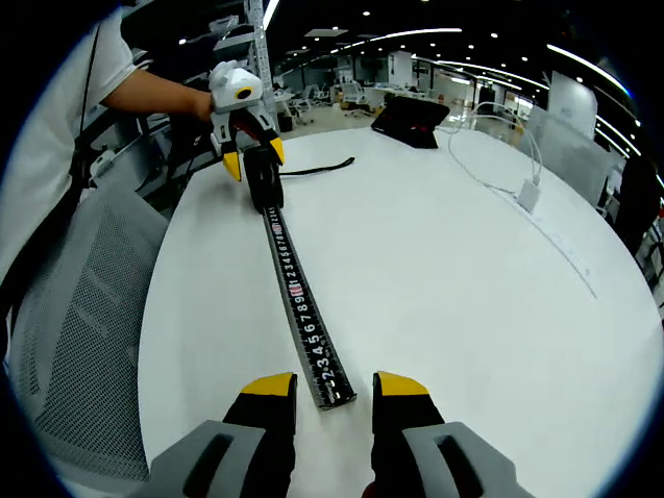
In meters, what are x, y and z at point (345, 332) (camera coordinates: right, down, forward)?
(0.011, 0.067, 0.167)

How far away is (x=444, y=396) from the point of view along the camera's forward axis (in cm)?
11.8

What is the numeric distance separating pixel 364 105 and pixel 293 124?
5.218 feet

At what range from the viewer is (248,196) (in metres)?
0.35

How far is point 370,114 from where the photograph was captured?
3894 mm

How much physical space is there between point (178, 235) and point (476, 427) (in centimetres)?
43.3

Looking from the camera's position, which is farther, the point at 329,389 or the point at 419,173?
the point at 419,173

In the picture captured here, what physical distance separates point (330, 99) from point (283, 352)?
18.826 ft

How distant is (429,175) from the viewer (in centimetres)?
35.6

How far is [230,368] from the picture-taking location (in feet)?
0.48

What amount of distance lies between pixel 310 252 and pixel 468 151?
1.780 feet

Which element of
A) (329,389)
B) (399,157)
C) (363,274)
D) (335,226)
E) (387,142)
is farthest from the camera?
(387,142)

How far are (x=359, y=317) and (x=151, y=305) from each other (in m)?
0.24

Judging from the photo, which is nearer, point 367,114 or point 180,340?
point 180,340

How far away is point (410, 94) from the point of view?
3724 millimetres

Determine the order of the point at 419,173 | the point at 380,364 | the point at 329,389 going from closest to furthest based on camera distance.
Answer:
the point at 329,389
the point at 380,364
the point at 419,173

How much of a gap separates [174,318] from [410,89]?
5708 mm

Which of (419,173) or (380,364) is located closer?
(380,364)

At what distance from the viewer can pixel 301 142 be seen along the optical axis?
551mm

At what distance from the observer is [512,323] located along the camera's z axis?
148 millimetres

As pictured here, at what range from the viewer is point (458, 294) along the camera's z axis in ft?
0.59

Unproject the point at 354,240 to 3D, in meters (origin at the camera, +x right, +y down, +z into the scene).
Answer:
(0.025, -0.010, 0.243)

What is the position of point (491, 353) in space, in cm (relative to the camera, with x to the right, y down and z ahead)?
(13.5, 8.6, 13.4)
